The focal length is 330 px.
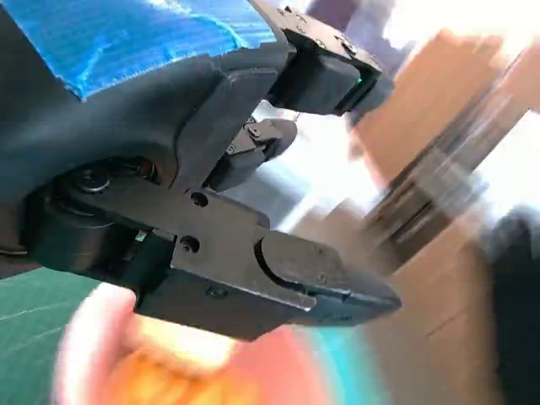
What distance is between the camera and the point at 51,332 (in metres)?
0.271

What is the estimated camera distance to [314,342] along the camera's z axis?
1.643 ft

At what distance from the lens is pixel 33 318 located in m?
0.269

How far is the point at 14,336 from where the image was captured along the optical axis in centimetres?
25.1

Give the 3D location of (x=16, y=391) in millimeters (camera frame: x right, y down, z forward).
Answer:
(-175, 129, 227)

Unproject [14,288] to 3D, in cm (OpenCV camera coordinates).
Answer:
(-21.4, 7.1, 27.5)

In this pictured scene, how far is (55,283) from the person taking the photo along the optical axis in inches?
11.94

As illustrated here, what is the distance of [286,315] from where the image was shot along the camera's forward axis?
79 millimetres

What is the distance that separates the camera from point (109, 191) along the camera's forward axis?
6.3cm

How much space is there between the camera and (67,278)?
0.315 meters

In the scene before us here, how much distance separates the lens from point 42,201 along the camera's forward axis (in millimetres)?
57
